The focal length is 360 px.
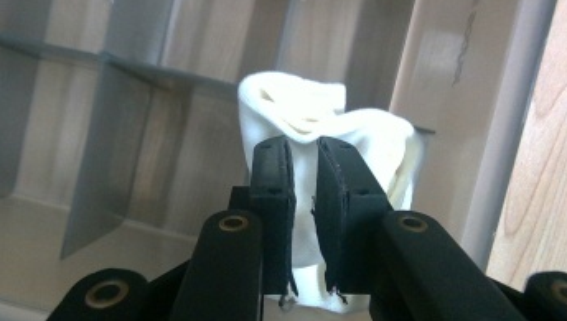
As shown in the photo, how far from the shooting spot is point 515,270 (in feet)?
0.582

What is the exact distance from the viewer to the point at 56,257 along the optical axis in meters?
0.127

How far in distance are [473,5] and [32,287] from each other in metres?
0.165

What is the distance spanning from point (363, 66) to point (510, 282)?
0.415 feet

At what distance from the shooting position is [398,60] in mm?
171

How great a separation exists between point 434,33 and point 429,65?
0.014 m

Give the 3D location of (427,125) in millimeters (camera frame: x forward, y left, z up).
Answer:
(127, -50, 12)

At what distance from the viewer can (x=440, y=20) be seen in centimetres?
14.2

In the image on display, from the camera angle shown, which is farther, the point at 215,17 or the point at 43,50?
the point at 215,17

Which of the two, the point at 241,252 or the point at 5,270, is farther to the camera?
the point at 5,270

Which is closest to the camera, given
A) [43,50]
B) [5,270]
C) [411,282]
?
[411,282]

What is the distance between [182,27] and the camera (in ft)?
0.559

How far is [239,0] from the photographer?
0.170 metres

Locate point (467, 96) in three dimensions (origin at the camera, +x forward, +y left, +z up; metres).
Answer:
(0.108, -0.055, 0.019)

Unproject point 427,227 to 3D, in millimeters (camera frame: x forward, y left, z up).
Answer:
(72, -29, -13)

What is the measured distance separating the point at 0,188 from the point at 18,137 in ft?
0.085

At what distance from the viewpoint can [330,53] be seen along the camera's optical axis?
17.1cm

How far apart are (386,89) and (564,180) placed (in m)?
0.095

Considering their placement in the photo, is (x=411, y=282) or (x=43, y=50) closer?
(x=411, y=282)

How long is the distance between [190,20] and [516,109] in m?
0.141

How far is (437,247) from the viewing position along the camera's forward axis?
0.067 metres

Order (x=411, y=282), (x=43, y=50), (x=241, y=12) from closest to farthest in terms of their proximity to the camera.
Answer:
(x=411, y=282) → (x=43, y=50) → (x=241, y=12)

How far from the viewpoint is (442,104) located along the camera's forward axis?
12.3cm
